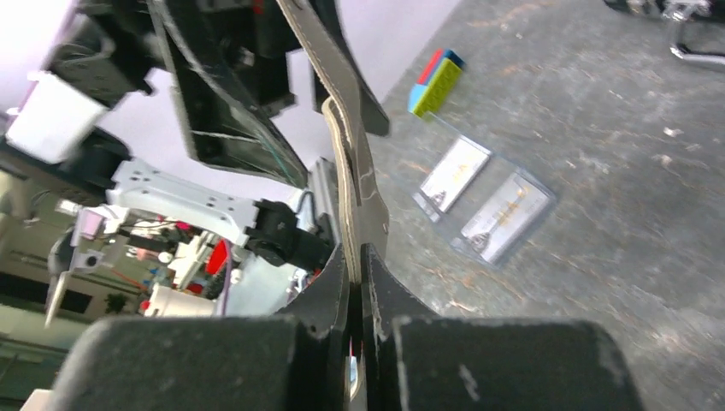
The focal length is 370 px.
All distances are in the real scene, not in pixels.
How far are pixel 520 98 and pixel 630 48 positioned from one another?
0.376 ft

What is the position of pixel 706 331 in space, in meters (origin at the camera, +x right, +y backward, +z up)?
(0.213, -0.225, -0.077)

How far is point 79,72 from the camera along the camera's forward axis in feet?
1.007

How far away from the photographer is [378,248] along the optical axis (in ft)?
0.485

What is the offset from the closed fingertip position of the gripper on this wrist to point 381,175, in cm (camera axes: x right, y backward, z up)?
(3.7, -48.2, 7.1)

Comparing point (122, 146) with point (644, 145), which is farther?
point (122, 146)

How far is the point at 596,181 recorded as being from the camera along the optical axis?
321 millimetres

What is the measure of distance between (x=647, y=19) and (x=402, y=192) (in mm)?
335

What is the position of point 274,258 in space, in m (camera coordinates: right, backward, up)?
(-0.136, -0.580, -0.080)

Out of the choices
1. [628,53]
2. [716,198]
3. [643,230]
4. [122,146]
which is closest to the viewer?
[716,198]

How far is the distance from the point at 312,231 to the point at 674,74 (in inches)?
22.25

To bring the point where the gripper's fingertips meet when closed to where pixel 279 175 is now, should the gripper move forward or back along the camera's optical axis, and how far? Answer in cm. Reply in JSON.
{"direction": "forward", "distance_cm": 7.4}

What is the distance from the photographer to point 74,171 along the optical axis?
464 mm

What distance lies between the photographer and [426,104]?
0.572 m

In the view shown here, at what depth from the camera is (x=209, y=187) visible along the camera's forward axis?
0.871 m

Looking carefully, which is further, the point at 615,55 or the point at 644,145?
the point at 615,55

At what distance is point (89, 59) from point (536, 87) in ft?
1.453

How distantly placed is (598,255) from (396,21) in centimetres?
60.4

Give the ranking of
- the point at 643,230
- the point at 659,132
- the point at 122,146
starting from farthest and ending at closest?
the point at 122,146 > the point at 659,132 > the point at 643,230

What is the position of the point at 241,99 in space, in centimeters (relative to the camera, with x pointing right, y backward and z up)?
(-6.7, -20.6, 6.0)

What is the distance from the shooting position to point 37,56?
65.7cm

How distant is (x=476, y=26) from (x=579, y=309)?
18.80 inches

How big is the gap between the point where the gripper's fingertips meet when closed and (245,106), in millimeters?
112

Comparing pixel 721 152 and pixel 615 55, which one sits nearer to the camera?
pixel 721 152

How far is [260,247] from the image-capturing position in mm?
559

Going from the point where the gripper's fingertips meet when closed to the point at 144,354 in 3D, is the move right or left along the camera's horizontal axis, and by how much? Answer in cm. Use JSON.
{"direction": "left", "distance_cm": 1.8}

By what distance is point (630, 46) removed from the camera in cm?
35.1
